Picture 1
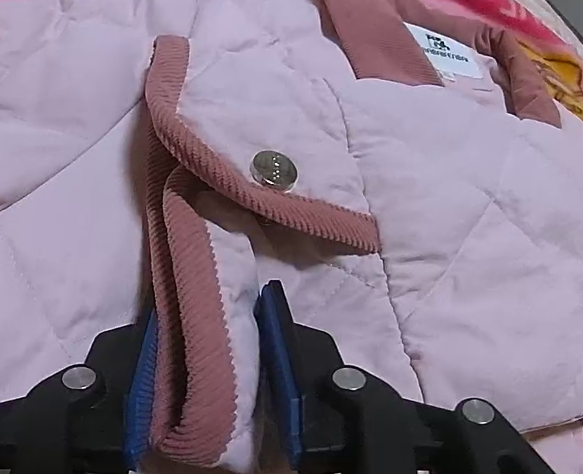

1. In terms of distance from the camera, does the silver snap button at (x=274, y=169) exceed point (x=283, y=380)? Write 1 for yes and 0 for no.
1
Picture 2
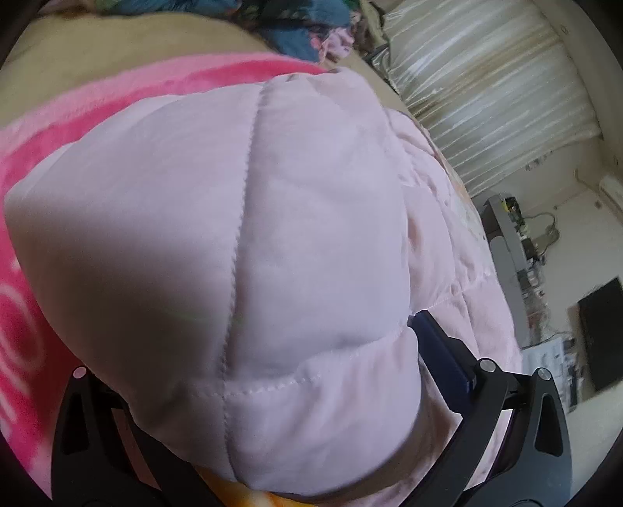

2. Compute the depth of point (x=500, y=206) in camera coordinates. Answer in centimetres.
203.0
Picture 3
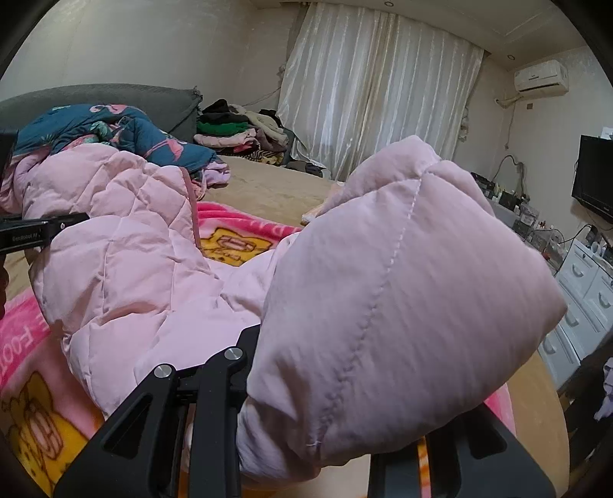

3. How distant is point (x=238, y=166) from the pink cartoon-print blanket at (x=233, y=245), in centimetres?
109.6
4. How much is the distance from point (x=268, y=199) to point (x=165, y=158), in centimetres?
46.0
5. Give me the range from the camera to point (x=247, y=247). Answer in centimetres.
56.6
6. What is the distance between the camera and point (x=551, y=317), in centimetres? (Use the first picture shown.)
13.7
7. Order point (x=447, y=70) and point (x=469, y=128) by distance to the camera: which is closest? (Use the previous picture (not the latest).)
point (x=447, y=70)
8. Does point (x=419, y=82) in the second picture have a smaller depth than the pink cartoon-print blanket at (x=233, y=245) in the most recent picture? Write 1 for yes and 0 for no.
0
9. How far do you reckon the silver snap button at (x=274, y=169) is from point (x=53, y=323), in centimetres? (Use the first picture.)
7.5
